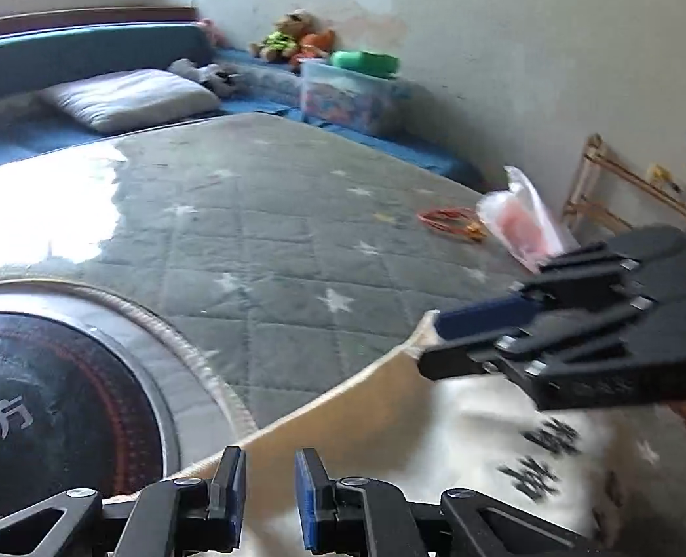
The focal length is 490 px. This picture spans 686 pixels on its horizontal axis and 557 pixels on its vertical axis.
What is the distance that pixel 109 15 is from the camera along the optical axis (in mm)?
2099

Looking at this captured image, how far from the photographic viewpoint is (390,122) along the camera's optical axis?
197.0 cm

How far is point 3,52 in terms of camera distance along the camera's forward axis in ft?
4.793

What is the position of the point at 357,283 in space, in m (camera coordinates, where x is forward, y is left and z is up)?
(0.351, -0.010, -0.003)

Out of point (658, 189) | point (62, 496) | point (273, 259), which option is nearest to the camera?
point (62, 496)

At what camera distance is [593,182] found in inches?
68.85

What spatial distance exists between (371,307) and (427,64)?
193.6 centimetres

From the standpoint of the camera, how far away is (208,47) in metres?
2.371

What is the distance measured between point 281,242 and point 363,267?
6.6 centimetres

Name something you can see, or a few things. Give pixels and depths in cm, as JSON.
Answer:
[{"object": "quilted star-print table cover", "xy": [273, 240], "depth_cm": 38.2}, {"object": "cream shopping bag", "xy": [502, 456], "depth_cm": 20.0}]

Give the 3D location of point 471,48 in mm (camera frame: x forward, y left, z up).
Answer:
(1849, -559, 967)

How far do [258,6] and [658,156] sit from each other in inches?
78.97

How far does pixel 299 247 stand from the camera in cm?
37.8

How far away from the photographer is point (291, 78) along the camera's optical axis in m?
2.097

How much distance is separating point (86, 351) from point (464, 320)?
0.201 metres

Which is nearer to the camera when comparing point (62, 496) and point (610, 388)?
point (62, 496)

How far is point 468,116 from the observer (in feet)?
6.443

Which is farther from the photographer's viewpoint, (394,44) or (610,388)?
(394,44)
